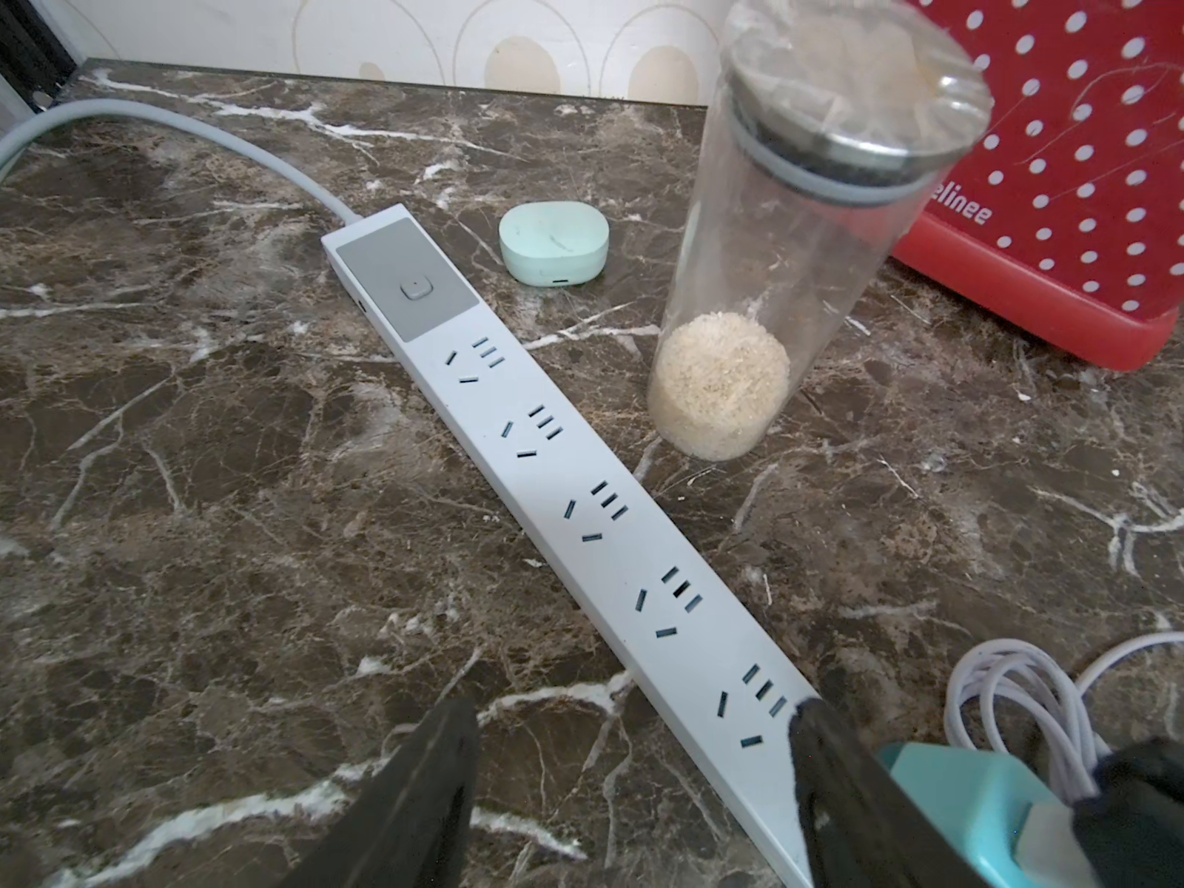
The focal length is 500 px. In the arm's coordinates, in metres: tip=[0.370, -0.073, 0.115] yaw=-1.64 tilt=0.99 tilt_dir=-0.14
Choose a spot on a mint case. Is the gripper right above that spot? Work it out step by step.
Mint case: at (552, 242)
Going straight down, the gripper lands at: (598, 735)
Error right in the image ~ -0.033 m
Error up in the image ~ 0.213 m
Image right, in the arm's axes = (cos(yaw), sin(yaw)) = (cos(-1.64), sin(-1.64)) = (-0.069, -0.998)
Image up, in the arm's axes = (-sin(yaw), cos(yaw)) = (0.998, -0.069)
Move = error right * image right + error up * image up = -0.033 * (-0.069, -0.998) + 0.213 * (0.998, -0.069) = (0.215, 0.018) m
New position = tip + move = (0.370, -0.073) + (0.215, 0.018) = (0.585, -0.055) m
Distance to move = sqrt(0.215**2 + 0.018**2) = 0.216 m
Lined up (within 0.02 m)? 0.216 >= 0.02, so no
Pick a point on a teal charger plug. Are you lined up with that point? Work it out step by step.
Teal charger plug: at (980, 806)
Going straight down, the gripper lands at: (598, 735)
Error right in the image ~ 0.090 m
Error up in the image ~ -0.016 m
Image right, in the arm's axes = (cos(yaw), sin(yaw)) = (cos(-1.64), sin(-1.64)) = (-0.069, -0.998)
Image up, in the arm's axes = (-sin(yaw), cos(yaw)) = (0.998, -0.069)
Move = error right * image right + error up * image up = 0.090 * (-0.069, -0.998) + (-0.016) * (0.998, -0.069) = (-0.022, -0.089) m
New position = tip + move = (0.370, -0.073) + (-0.022, -0.089) = (0.348, -0.162) m
Distance to move = sqrt((-0.022)**2 + (-0.089)**2) = 0.092 m
Lined up (within 0.02 m)? 0.092 >= 0.02, so no
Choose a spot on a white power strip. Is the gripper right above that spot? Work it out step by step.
White power strip: at (603, 508)
Going straight down, the gripper lands at: (598, 735)
Error right in the image ~ -0.002 m
Error up in the image ~ 0.072 m
Image right, in the arm's axes = (cos(yaw), sin(yaw)) = (cos(-1.64), sin(-1.64)) = (-0.069, -0.998)
Image up, in the arm's axes = (-sin(yaw), cos(yaw)) = (0.998, -0.069)
Move = error right * image right + error up * image up = -0.002 * (-0.069, -0.998) + 0.072 * (0.998, -0.069) = (0.072, -0.003) m
New position = tip + move = (0.370, -0.073) + (0.072, -0.003) = (0.442, -0.076) m
Distance to move = sqrt(0.072**2 + (-0.003)**2) = 0.072 m
Lined up (within 0.02 m)? 0.072 >= 0.02, so no
